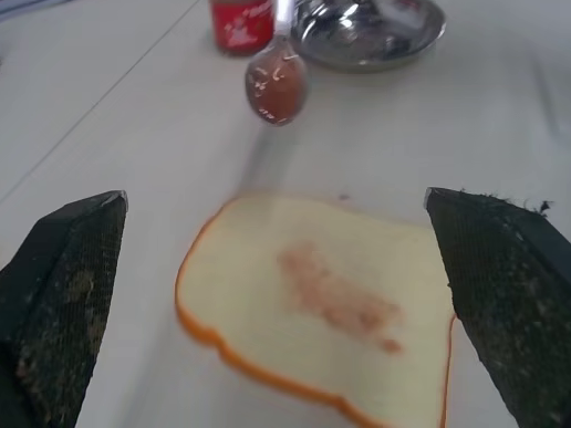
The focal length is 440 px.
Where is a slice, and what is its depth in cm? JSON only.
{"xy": [321, 298], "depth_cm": 21.8}
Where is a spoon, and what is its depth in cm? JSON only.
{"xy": [277, 80], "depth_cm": 23.1}
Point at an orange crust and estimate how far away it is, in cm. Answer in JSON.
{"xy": [208, 336], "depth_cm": 21.3}
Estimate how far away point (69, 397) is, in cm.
6.7
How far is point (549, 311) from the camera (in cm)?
6.3
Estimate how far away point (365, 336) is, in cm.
20.2
